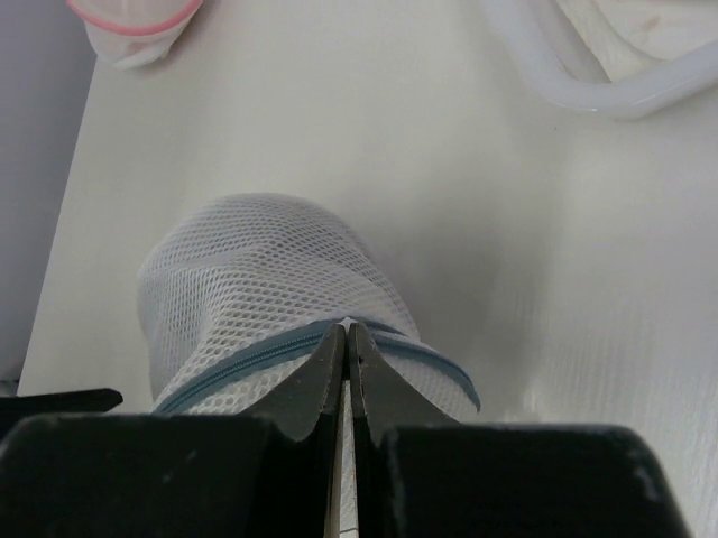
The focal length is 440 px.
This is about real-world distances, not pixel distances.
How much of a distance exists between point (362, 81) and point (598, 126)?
188mm

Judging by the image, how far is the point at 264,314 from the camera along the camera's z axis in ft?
0.557

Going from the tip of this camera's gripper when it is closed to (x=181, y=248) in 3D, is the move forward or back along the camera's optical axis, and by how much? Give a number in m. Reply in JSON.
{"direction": "forward", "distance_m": 0.070}

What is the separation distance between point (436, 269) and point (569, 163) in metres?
0.108

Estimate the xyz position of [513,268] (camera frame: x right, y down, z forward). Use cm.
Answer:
(9.9, -0.3, 28.1)

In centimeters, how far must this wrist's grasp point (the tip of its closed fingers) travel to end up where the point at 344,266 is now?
5.7

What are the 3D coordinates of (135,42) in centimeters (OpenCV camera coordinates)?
(-24.5, -25.3, 47.6)

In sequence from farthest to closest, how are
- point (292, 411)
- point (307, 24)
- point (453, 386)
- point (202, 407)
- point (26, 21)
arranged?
1. point (26, 21)
2. point (307, 24)
3. point (453, 386)
4. point (202, 407)
5. point (292, 411)

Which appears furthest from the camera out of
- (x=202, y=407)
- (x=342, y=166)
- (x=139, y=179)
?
(x=139, y=179)

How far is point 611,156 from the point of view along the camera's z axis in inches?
10.24

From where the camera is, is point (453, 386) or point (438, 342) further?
point (438, 342)

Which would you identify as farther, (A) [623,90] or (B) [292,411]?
(A) [623,90]

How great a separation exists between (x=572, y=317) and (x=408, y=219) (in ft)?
0.426

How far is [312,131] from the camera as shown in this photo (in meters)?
0.387

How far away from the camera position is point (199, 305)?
19.2 centimetres

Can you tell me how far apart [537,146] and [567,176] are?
0.029m

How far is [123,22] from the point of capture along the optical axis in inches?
17.69

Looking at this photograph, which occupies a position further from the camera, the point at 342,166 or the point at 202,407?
the point at 342,166

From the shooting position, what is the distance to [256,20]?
1.467 feet

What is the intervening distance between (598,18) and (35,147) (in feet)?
2.401

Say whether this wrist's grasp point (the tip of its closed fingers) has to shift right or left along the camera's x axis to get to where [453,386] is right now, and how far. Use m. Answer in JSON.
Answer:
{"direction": "right", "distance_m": 0.043}

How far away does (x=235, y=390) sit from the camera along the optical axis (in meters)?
0.153

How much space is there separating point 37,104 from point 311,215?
644mm

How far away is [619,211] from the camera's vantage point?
0.254 metres

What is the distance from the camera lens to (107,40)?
490 millimetres

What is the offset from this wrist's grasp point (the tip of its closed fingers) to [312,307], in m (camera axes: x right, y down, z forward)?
(-0.014, -0.007, 0.023)

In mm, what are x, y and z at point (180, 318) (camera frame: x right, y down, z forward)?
(-82, 21, 200)
